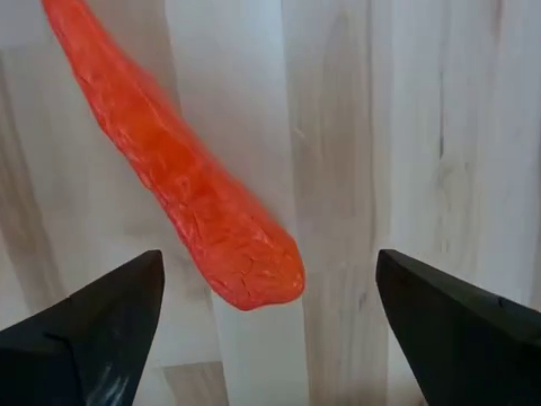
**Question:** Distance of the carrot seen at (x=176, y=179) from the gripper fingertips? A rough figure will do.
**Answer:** The separation between the fingertips and the carrot seen at (x=176, y=179) measures 2 in.

